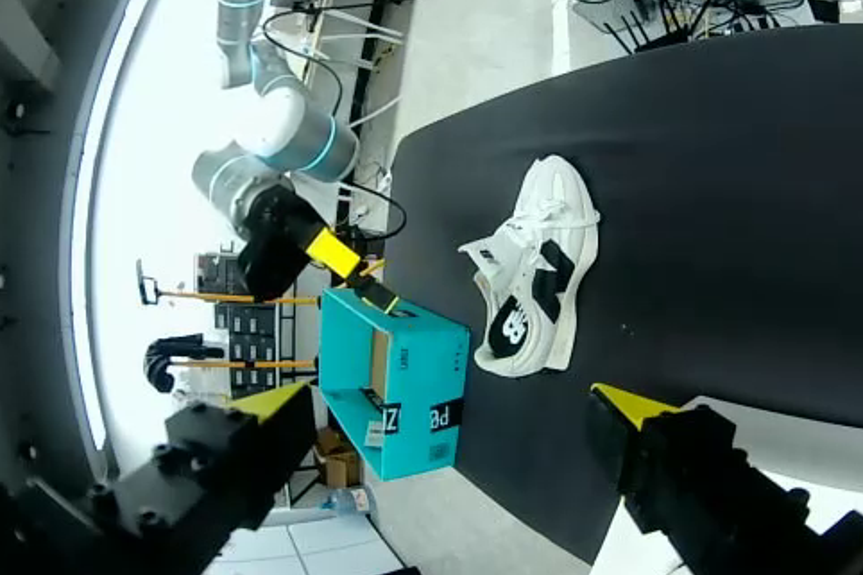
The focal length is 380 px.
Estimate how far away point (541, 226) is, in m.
0.447
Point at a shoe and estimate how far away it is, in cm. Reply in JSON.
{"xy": [538, 257], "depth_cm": 43.5}
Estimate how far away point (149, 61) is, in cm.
223.5
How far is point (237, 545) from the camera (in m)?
2.029
